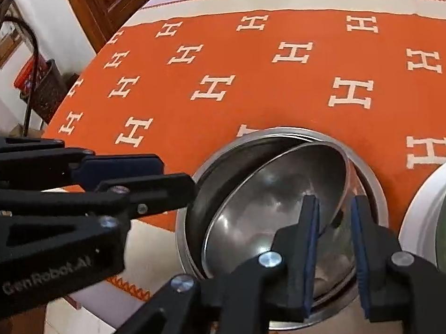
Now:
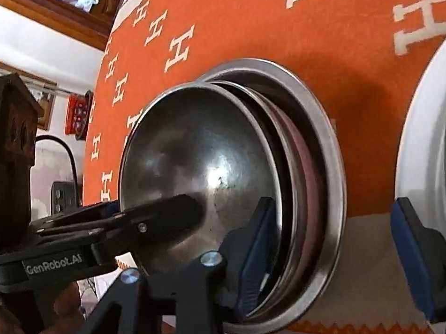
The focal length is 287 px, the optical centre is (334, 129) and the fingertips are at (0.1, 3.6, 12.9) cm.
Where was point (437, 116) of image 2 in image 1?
[426, 213]
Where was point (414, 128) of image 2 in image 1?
[415, 214]
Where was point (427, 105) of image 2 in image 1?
[421, 204]
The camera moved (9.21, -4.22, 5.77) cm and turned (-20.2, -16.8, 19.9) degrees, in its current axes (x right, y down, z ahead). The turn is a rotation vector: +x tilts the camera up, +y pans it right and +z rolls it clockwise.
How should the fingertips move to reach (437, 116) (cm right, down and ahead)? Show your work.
In image 1: (426, 213)
Lens distortion: too large to triangulate
Depth ~ 12.9 cm
Right of the camera ~ 4.9 cm
Down from the camera ~ -0.6 cm
From the fingertips = (right, down, depth) - fingertips = (4.9, -0.6, 12.9) - (0.1, 3.6, 12.9) = (4.8, -4.2, 0.0) cm
Is that point where the fingertips would close? no
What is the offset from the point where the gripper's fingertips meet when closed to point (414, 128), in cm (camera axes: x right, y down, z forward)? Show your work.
In image 1: (415, 214)
Lens distortion: too large to triangulate
Depth ~ 13.3 cm
Right of the camera = (x - centre x) * depth / focal length = (414 - 334) * 13.3 / 287 = 3.7 cm
Down from the camera = (y - centre y) * depth / focal length = (128 - 129) * 13.3 / 287 = 0.0 cm
From the fingertips = (right, down, depth) - fingertips = (3.7, 0.0, 13.3) - (0.1, 3.6, 12.9) = (3.6, -3.6, 0.4) cm
Is that point where the fingertips would close? no
